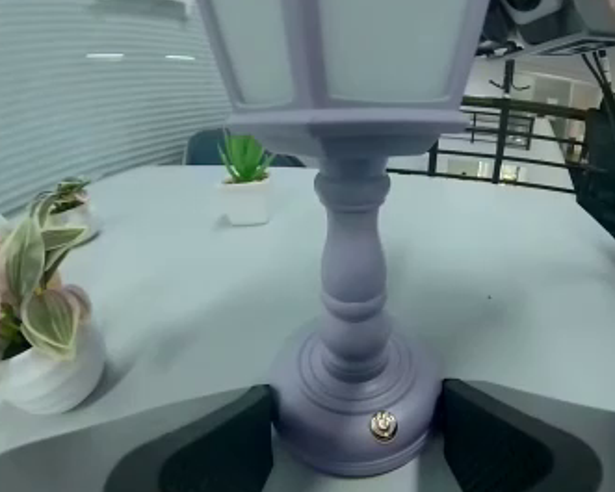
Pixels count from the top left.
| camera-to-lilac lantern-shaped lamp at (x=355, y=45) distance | 1.5 in. |
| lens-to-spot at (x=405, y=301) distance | 6.6 in. |
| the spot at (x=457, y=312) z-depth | 6.0 in. |
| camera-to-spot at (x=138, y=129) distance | 30.2 in. |
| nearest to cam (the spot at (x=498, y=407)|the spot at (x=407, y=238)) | The spot at (x=498, y=407). |
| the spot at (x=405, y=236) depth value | 9.8 in. |
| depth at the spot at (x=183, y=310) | 7.1 in. |
